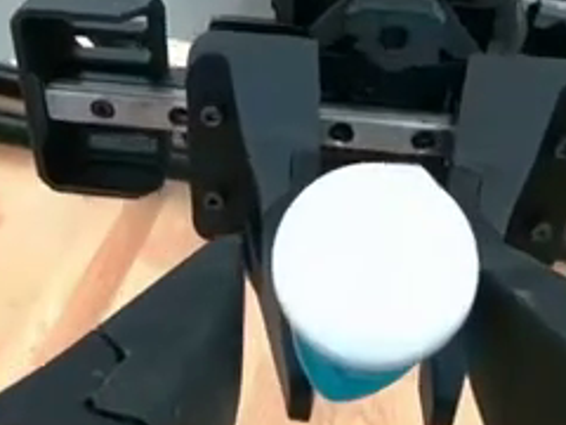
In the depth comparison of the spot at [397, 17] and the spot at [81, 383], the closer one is the spot at [81, 383].
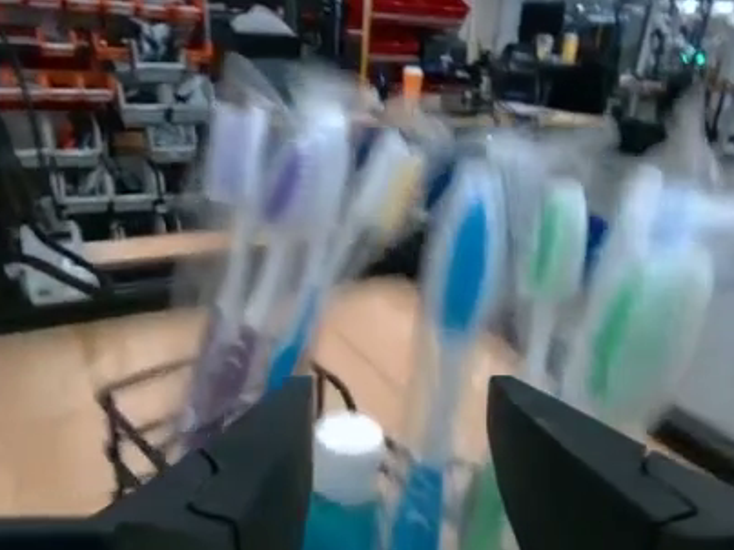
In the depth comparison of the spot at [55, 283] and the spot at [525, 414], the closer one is the spot at [525, 414].
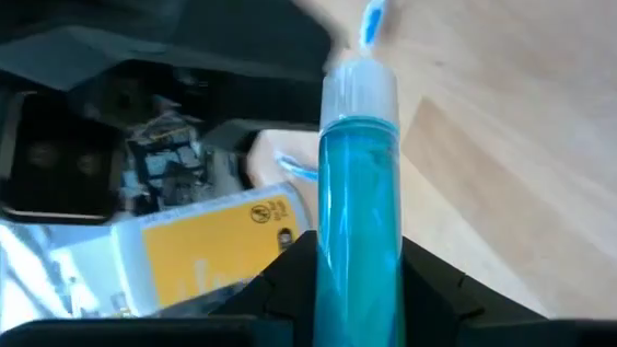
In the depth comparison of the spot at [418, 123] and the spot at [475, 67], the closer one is the spot at [475, 67].
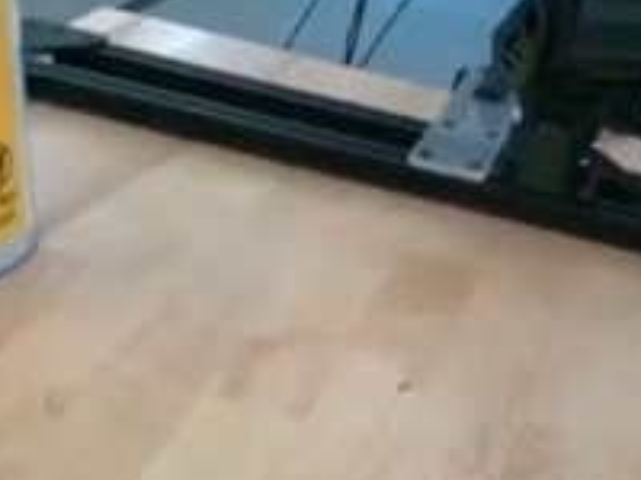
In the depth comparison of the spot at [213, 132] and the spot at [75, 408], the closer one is the spot at [75, 408].
